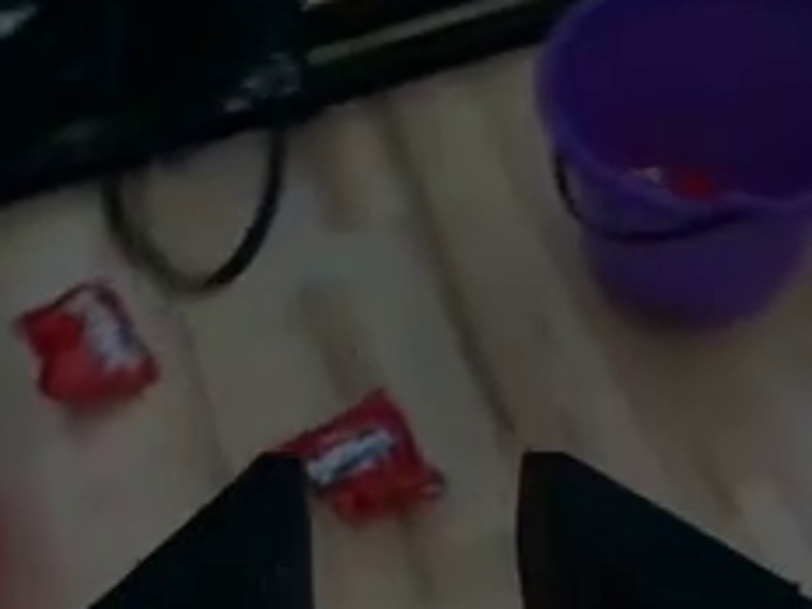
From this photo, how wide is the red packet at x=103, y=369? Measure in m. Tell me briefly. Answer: Something like 0.057m.
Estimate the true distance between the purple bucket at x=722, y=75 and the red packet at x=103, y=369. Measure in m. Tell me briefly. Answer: ~0.370m
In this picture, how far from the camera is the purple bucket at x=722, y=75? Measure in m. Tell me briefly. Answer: It's roughly 0.609m from the lens.
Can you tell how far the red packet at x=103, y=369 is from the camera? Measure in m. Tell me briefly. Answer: It's about 0.622m away.
